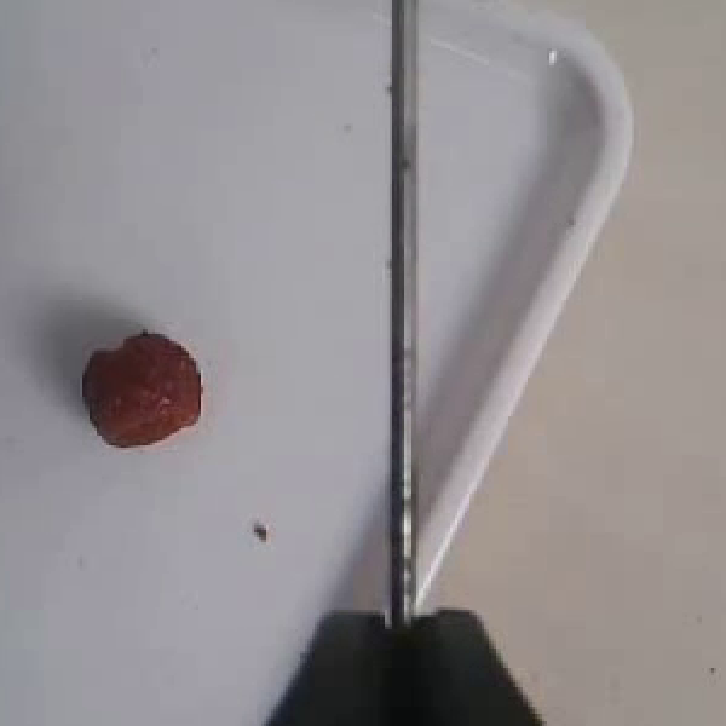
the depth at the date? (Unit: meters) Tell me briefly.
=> Around 0.249 metres.
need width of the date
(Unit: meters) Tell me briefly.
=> My estimate is 0.024 metres.
